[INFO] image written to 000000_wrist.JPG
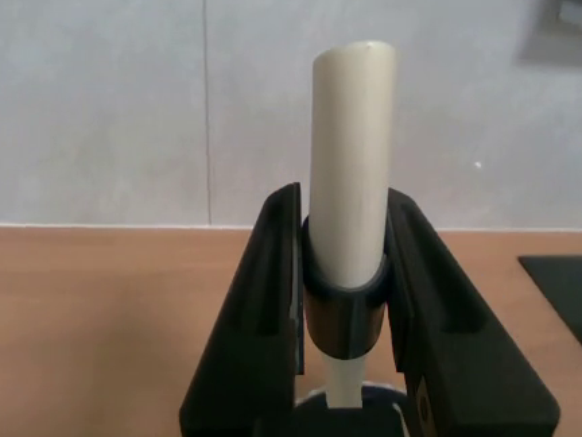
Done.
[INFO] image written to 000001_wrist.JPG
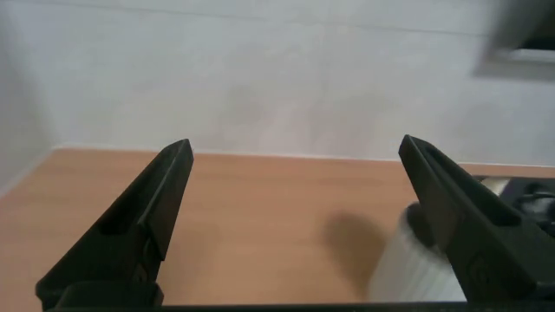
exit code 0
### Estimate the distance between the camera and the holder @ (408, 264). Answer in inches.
around 16.2 inches

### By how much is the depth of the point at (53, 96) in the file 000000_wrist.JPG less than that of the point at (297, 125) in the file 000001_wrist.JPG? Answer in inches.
11.1 inches

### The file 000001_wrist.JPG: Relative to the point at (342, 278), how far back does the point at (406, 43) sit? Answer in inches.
around 7.5 inches

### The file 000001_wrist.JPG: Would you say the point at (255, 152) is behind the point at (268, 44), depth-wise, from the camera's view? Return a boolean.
true

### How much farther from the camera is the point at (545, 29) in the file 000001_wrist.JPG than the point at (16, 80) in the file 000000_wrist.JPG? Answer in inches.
4.4 inches

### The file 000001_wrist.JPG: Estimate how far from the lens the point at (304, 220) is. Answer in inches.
around 26.6 inches

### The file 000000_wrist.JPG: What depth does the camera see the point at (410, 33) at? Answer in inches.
around 22.7 inches

